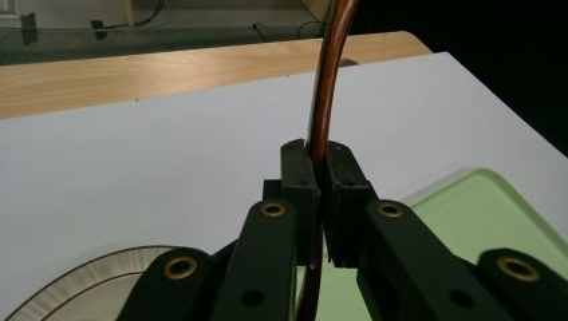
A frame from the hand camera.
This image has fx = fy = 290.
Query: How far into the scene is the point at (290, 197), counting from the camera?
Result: It's roughly 8.2 centimetres from the lens.
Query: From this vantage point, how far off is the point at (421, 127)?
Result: Roughly 42.9 centimetres.
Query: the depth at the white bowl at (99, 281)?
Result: I'd estimate 19.9 centimetres.
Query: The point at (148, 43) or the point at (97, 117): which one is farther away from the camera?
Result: That would be the point at (148, 43).
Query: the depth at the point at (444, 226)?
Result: Somewhere near 33.0 centimetres.
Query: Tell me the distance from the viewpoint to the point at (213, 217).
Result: Estimated at 26.9 centimetres.
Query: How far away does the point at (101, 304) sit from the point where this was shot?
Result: It's 19.4 centimetres away.
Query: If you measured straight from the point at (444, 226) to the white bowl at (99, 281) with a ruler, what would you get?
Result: Straight line: 33.7 centimetres.
